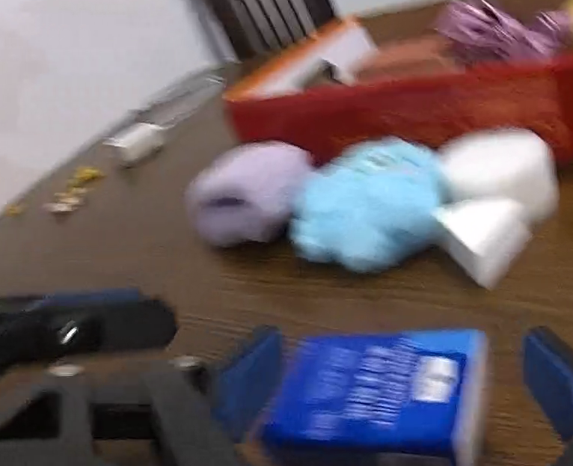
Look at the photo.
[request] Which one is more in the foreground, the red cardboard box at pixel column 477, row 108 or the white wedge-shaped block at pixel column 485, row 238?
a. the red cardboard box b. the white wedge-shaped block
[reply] b. the white wedge-shaped block
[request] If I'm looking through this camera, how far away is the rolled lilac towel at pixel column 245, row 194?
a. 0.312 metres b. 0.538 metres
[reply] a. 0.312 metres
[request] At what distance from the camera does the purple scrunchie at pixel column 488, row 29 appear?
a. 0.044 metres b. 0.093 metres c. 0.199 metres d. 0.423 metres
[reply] d. 0.423 metres
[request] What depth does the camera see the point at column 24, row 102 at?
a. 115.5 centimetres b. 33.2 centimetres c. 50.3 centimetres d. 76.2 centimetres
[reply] d. 76.2 centimetres
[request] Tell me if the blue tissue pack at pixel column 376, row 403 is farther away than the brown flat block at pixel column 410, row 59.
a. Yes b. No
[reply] b. No
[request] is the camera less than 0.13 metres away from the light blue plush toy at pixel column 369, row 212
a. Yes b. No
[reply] b. No
